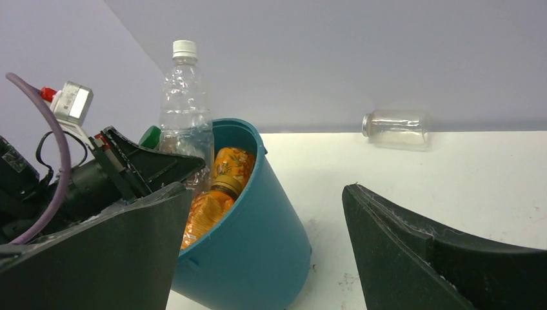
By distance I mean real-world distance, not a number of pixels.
**How far do you reckon point (337, 212) is from point (349, 262)? A rough figure will do. Spell it out.**
one hundred seven millimetres

**For my depth test, please say which of point (506, 17) and point (401, 199) is the farther object.**
point (401, 199)

**Given point (337, 212) and point (112, 70), return the one farther from the camera.**
point (112, 70)

**For this photo, is point (309, 274) or point (84, 288) closer to the camera?**
point (84, 288)

**Depth estimate for point (349, 262), please. A rough figure will do. Spell it out.**
four hundred seventy-nine millimetres

**what's the real distance point (112, 70) to point (309, 274)
A rough figure will do. Spell it out.**
seven hundred two millimetres

